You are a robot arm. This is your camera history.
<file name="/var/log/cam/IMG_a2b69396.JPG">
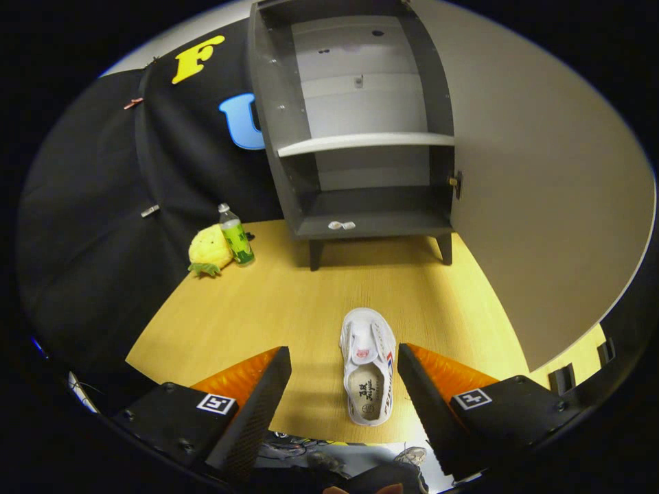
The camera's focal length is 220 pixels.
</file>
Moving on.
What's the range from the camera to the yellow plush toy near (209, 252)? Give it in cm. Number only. 61.1
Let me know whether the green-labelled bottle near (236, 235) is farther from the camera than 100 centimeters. No
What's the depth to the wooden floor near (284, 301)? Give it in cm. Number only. 49.7
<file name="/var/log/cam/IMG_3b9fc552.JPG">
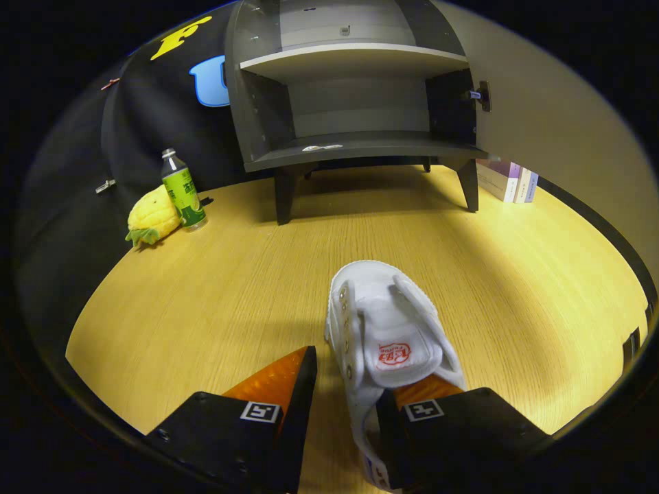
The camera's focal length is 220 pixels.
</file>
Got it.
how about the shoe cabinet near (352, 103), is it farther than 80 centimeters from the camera No
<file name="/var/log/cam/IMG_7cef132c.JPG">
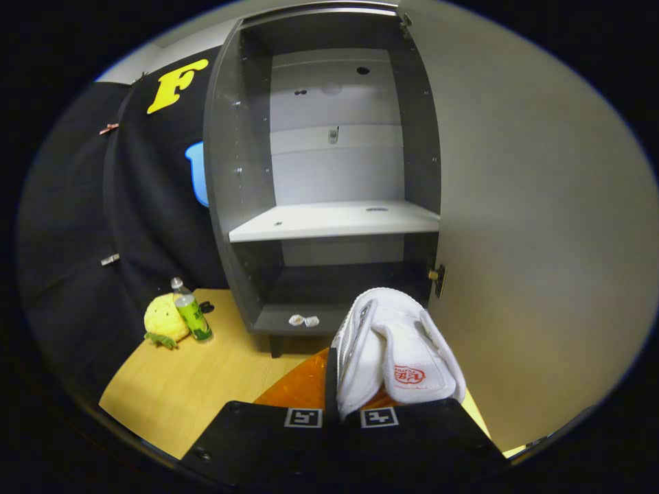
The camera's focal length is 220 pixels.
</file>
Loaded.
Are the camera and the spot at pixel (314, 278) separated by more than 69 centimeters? No
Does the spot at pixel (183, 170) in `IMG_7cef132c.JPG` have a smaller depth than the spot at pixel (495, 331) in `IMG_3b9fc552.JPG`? No
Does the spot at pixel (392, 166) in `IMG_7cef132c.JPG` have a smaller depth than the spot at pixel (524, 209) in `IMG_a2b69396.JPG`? No
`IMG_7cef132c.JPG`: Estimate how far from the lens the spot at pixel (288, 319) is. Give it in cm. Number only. 38.9
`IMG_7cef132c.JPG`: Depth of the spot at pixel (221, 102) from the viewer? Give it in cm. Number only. 26.0
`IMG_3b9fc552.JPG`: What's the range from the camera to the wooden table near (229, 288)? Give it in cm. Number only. 25.5
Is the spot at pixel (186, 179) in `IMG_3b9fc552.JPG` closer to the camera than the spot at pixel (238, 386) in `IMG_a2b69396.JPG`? No
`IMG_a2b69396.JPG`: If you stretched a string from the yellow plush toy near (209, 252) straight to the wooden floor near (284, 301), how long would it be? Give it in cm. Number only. 31.5
